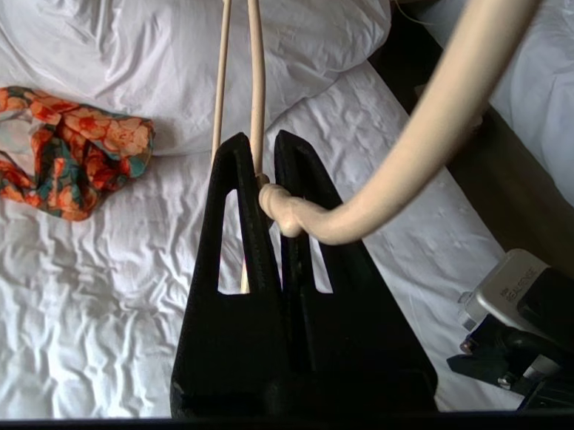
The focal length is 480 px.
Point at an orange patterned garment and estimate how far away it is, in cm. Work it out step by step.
Location: (52, 151)
Opposite edges: (33, 206), (62, 100)
Size in pixels = sqrt((62 - 33)^2 + (206 - 100)^2) = 110 px
Actual size: about 22.2 cm
Depth = focal length * actual size / size in pixels = 480 * 22.2 / 110 = 96.9 cm
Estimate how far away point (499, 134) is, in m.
1.872
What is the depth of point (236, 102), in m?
0.999
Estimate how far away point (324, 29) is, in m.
1.063
